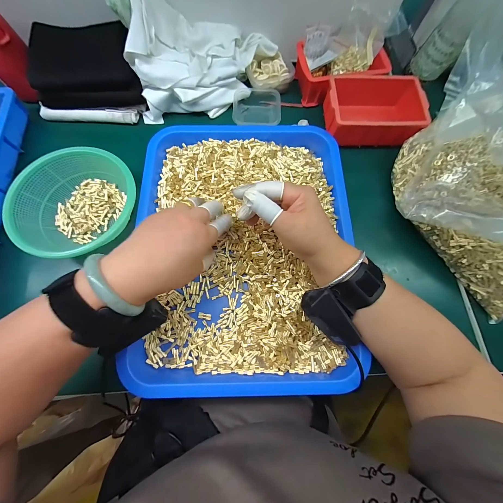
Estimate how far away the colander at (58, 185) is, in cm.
31.0
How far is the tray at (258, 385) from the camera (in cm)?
31.1
